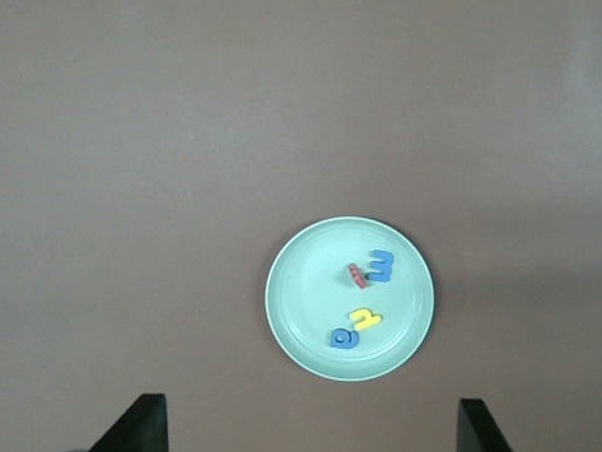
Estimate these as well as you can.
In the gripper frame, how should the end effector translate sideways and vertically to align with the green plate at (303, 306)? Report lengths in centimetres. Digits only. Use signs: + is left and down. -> +4.2, +6.4
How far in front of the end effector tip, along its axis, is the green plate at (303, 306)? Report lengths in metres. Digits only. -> 0.442
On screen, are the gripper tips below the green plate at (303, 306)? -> yes
